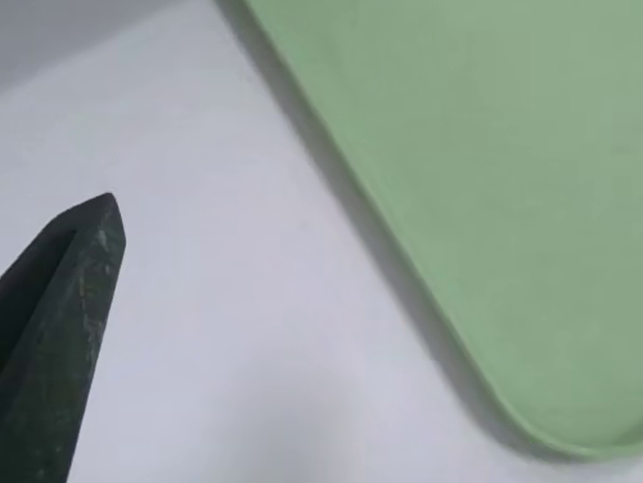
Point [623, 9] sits 30.6 centimeters from the camera.
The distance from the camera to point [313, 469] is 25.5 centimeters.
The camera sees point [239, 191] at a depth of 29.3 centimeters.
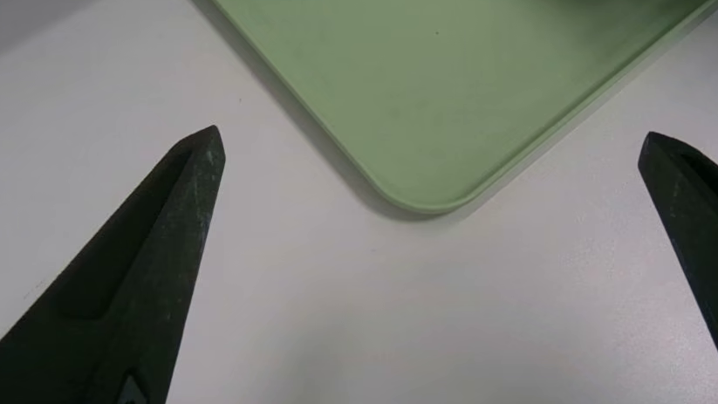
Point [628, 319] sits 25.6 centimeters from the camera.
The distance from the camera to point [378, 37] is 30.8 centimeters.
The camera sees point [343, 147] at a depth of 27.7 centimeters.
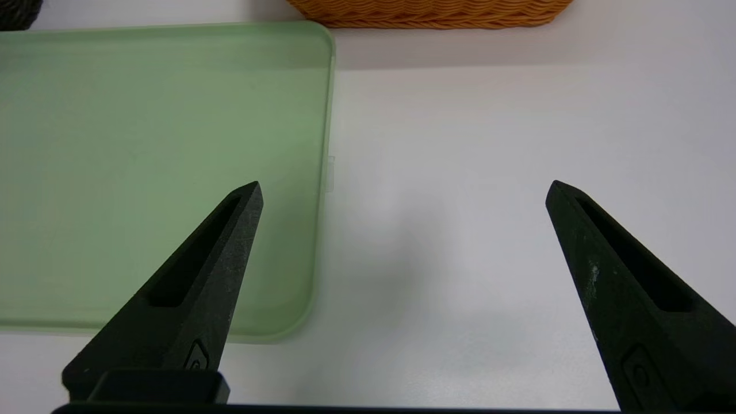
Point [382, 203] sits 28.2 centimeters from the camera.
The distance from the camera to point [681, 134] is 28.1 centimeters.
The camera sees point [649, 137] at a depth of 28.3 centimeters.
